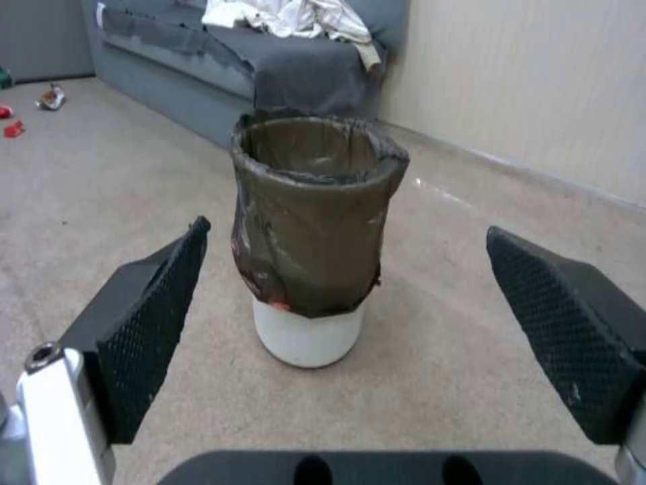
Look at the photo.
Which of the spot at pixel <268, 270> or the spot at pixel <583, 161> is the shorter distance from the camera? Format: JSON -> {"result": "spot at pixel <268, 270>"}
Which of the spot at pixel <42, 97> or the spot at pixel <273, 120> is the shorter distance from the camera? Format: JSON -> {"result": "spot at pixel <273, 120>"}
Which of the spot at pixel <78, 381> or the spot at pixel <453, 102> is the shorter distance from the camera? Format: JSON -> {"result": "spot at pixel <78, 381>"}
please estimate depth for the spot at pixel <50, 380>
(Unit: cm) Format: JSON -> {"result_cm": 5.9}
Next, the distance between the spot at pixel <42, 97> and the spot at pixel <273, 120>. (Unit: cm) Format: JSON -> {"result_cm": 139.4}
